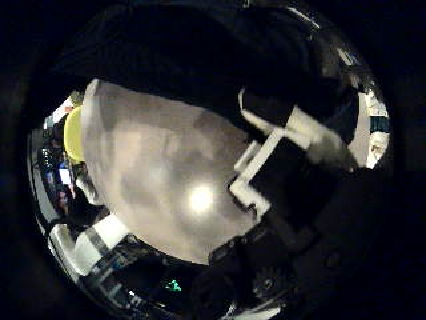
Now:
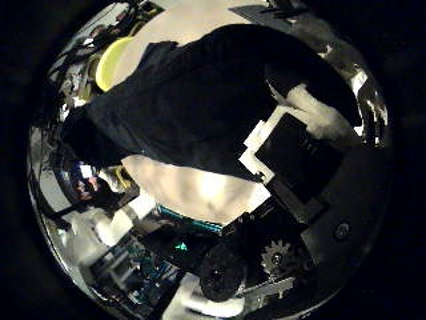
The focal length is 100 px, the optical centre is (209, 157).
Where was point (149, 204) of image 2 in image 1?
[120, 231]
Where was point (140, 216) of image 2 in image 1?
[109, 246]
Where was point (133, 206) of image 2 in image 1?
[99, 230]
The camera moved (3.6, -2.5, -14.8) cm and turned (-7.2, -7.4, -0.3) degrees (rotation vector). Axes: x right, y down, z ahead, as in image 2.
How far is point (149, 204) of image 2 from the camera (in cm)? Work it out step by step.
In image 1: (120, 231)
Lens distortion: too large to triangulate
Depth by eye ≈ 41.2 cm
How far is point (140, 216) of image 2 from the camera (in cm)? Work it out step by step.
In image 1: (109, 246)
Lens distortion: too large to triangulate
Depth by eye ≈ 35.5 cm
